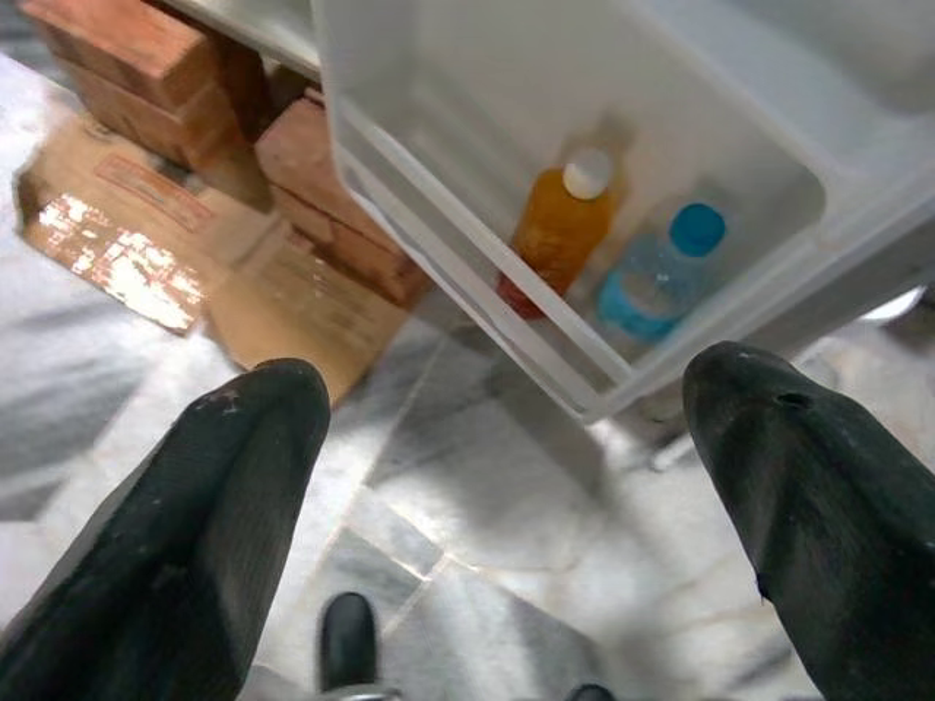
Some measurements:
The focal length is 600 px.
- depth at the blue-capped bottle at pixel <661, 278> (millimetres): 416
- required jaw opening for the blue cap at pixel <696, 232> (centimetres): 3
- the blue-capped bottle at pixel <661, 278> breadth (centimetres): 6
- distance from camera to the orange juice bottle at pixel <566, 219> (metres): 0.43
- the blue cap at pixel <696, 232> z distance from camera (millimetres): 378
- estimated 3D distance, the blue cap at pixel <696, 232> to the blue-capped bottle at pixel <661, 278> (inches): 2
